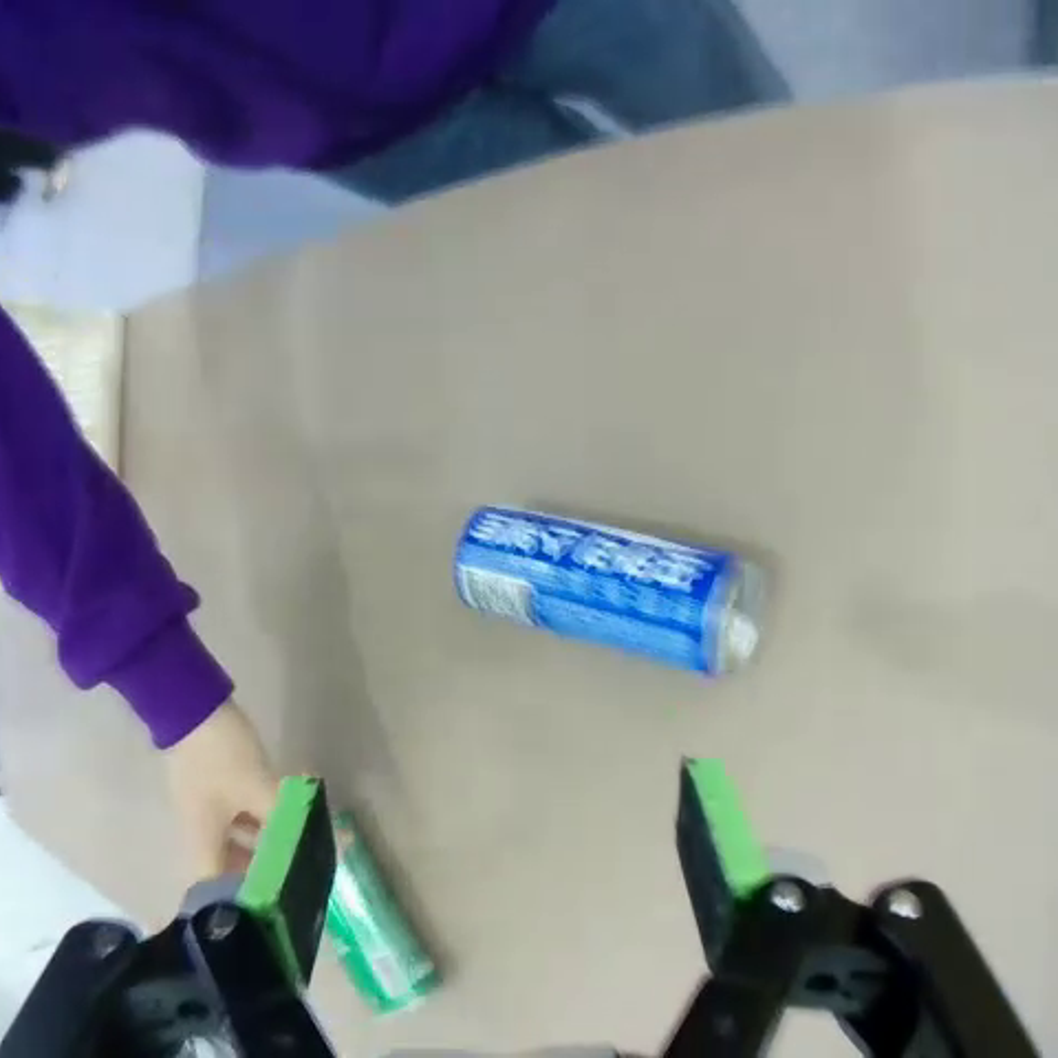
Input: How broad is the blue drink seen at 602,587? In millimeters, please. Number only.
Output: 47
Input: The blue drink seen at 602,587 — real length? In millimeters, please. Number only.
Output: 137
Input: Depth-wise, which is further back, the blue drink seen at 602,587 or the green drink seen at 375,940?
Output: green drink
